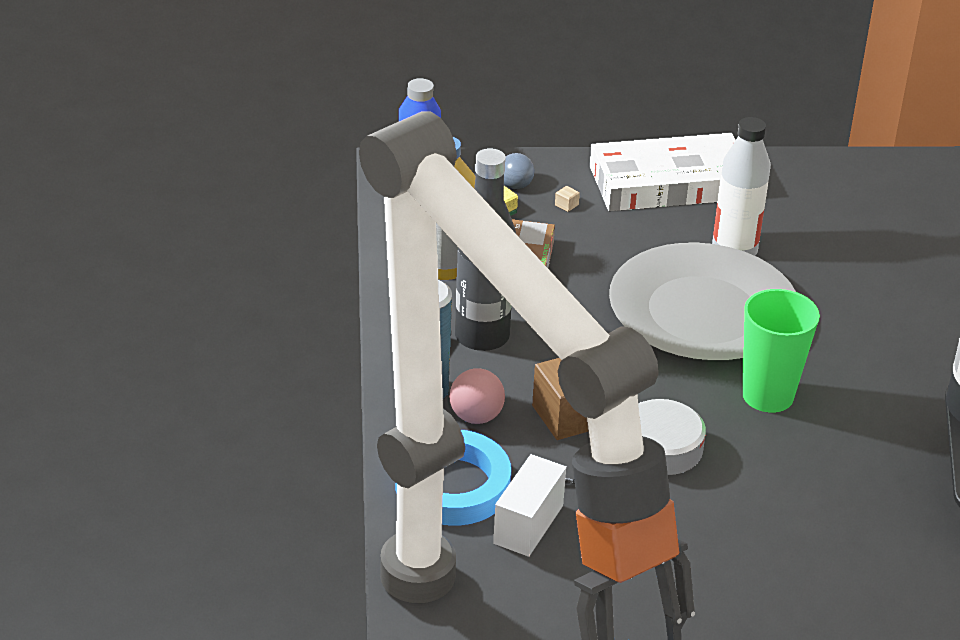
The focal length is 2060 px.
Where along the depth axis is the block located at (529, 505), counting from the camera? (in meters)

1.96 m

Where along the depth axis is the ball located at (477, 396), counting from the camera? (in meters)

2.09 m

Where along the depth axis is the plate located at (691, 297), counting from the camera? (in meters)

2.30 m

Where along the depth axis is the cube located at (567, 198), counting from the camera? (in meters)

2.41 m

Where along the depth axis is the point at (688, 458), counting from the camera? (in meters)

2.06 m

